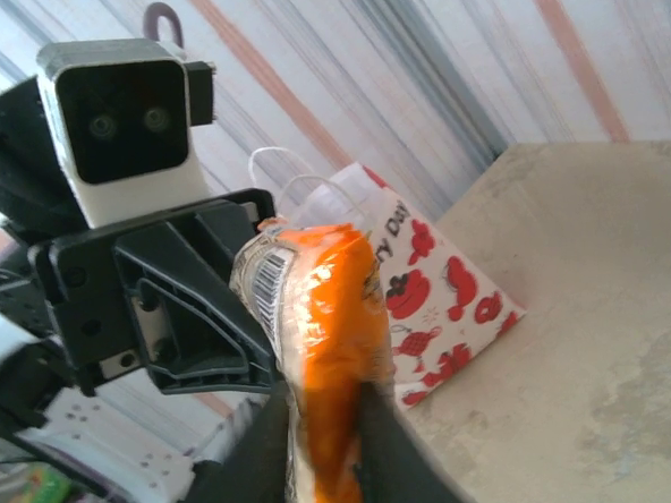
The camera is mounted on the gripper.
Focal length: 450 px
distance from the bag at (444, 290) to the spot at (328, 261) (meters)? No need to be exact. The bag at (444, 290) and the spot at (328, 261) sit about 0.43 meters from each other.
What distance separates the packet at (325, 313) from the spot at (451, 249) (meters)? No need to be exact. The segment joining the packet at (325, 313) and the spot at (451, 249) has a length of 0.43 meters.
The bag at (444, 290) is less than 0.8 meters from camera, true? yes
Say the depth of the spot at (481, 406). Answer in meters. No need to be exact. The distance from the camera to the spot at (481, 406) is 0.52 meters.
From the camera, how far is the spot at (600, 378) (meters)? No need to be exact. From the viewpoint of this photo, the spot at (600, 378) is 0.45 meters away.
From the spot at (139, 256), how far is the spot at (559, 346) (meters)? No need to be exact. A string stretched from the spot at (139, 256) to the spot at (559, 346) would measure 0.49 meters.
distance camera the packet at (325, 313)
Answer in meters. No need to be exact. The z-distance from the camera to the packet at (325, 313) is 0.09 meters.
